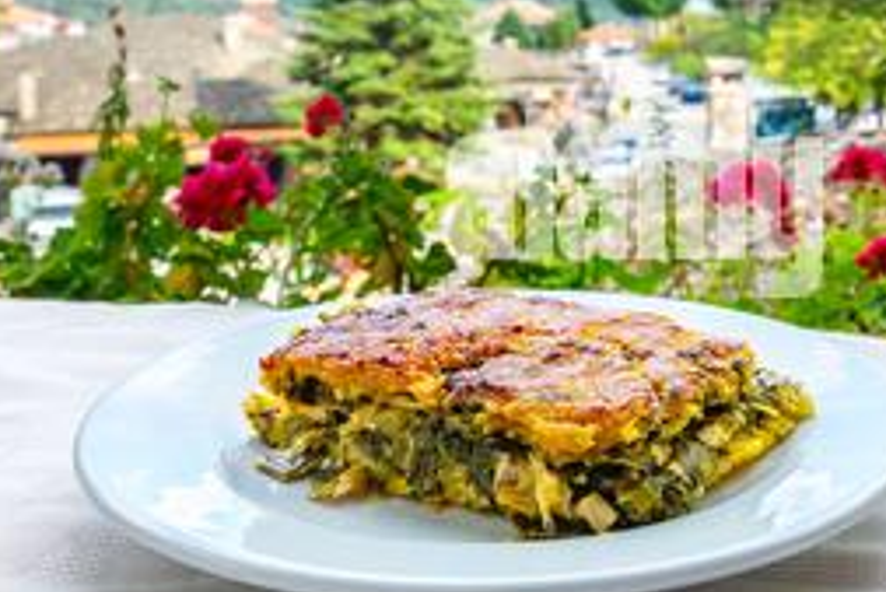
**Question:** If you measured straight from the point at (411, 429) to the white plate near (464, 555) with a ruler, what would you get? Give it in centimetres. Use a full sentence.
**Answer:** The point at (411, 429) and the white plate near (464, 555) sit about 7.1 centimetres from each other.

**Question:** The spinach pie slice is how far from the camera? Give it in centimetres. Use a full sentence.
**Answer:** The spinach pie slice appears at a camera distance of 63.9 centimetres.

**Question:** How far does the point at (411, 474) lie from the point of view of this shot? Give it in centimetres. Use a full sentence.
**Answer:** From the lens, the point at (411, 474) is about 67.8 centimetres away.

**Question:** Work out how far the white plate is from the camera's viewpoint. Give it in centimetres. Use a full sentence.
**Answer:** Relative to the camera, the white plate sits at a depth of 61.4 centimetres.

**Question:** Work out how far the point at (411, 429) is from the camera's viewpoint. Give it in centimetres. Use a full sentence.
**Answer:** The point at (411, 429) is at a depth of 67.5 centimetres.

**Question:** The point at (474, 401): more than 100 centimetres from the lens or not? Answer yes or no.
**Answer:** no

